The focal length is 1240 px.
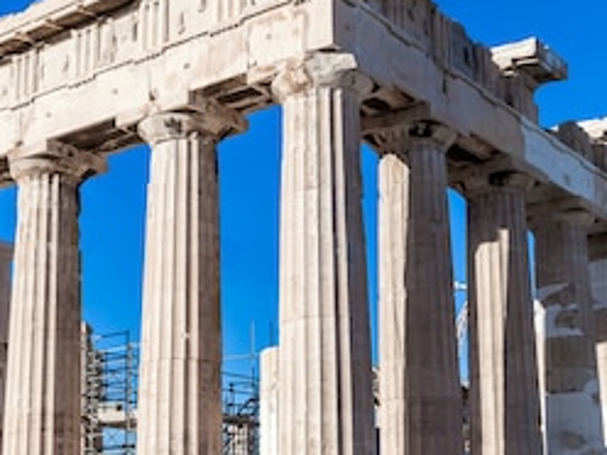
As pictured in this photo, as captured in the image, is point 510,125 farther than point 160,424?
Yes

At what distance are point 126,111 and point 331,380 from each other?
6.70 meters

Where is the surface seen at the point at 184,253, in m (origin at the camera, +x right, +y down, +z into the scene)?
(-1.92, 0.42, 20.03)

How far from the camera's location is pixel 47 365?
2229 cm

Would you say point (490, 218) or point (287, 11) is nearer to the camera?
point (287, 11)

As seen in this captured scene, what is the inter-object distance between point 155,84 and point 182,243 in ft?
9.30

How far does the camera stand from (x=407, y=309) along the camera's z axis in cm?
2060

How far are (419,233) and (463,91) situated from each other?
9.84ft

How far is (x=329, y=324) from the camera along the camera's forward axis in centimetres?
1762

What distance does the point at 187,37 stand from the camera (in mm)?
20524

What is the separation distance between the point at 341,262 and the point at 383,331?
3.21 m

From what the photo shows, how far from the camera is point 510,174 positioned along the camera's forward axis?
24096mm

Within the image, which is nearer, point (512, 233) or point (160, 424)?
point (160, 424)

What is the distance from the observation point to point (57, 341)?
73.6 ft

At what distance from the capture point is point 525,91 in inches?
983

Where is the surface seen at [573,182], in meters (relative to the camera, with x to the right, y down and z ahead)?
(5.63, -0.94, 26.14)

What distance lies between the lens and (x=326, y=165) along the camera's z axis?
1828cm

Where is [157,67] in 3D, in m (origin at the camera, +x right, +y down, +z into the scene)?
(-2.46, -2.70, 20.95)

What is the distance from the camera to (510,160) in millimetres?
23662

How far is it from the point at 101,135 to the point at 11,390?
4.94m

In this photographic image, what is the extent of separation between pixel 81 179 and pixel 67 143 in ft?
3.60
